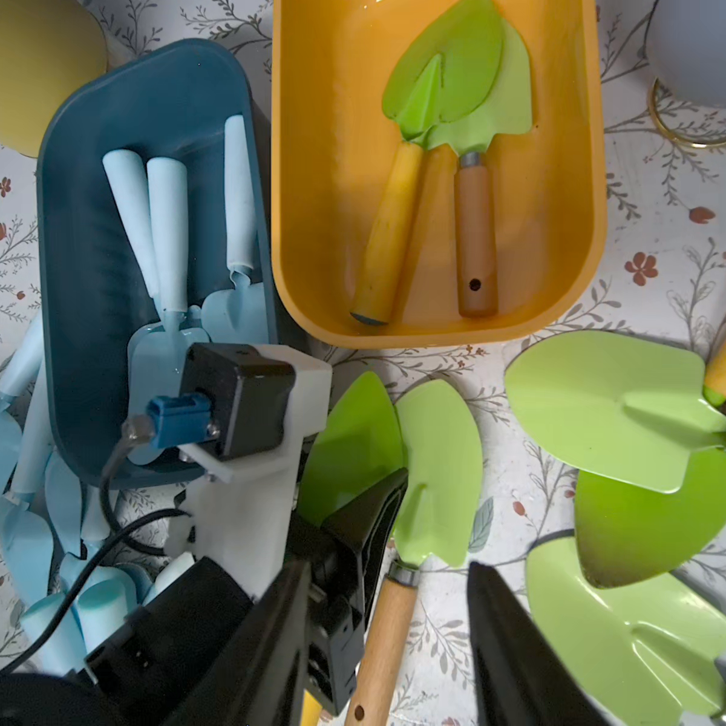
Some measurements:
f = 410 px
To line up with the wood-handled green shovel at pixel (x=441, y=464), the gripper must shift right.
The horizontal and vertical correction to target the yellow box at pixel (x=594, y=238) is 3 inches to the right and 2 inches up.
The gripper's remaining advance to be level with the yellow box at pixel (x=594, y=238) is 5 inches.
Ignoring sideways offset, the wood-handled green shovel at pixel (x=441, y=464) is ahead of the fingertips along the gripper's axis by 5 inches.
